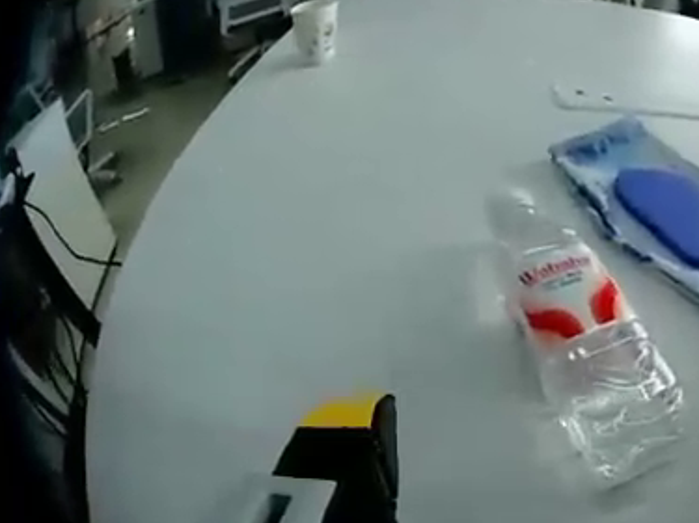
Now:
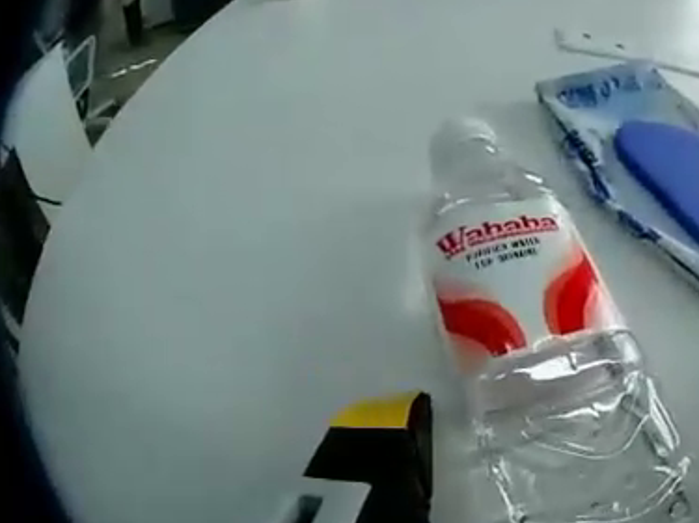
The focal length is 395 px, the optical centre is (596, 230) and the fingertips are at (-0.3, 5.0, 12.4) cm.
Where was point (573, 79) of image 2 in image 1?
[576, 140]
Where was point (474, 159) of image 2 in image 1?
[526, 221]
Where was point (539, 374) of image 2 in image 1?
[588, 351]
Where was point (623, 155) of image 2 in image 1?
[622, 200]
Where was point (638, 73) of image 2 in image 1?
[626, 128]
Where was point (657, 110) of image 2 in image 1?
[644, 157]
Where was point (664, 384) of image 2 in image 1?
[665, 354]
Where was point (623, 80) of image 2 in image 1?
[615, 137]
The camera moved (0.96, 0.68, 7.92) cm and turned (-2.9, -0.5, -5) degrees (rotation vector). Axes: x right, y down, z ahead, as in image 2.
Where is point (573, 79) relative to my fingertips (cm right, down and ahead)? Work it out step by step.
In image 1: (576, 140)
Lens distortion: too large to triangulate
Estimated depth ≈ 25.2 cm
Right of the camera ≈ -1.6 cm
Down from the camera ≈ -10.2 cm
From the fingertips = (right, down, depth) − fingertips = (-1.6, -10.2, 25.2) − (-0.3, 5.0, 12.4) = (-1.3, -15.2, 12.8) cm
Would the fingertips close on that exact spot? no
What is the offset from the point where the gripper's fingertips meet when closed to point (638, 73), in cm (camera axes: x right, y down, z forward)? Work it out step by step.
In image 1: (626, 128)
Lens distortion: too large to triangulate
Estimated depth ≈ 28.0 cm
Right of the camera ≈ 3.1 cm
Down from the camera ≈ -11.8 cm
From the fingertips = (right, down, depth) − fingertips = (3.1, -11.8, 28.0) − (-0.3, 5.0, 12.4) = (3.4, -16.8, 15.6) cm
Would the fingertips close on that exact spot? no
